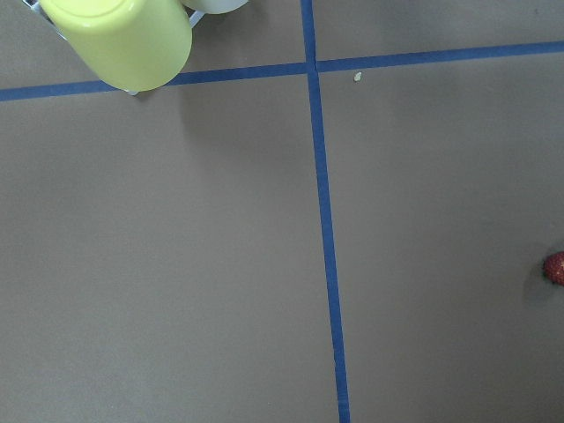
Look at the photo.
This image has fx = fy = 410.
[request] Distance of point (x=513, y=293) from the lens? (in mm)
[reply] 376 mm or so.
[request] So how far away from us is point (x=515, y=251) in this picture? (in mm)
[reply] 374 mm or so.
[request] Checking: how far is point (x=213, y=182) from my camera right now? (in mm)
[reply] I'd estimate 361 mm.
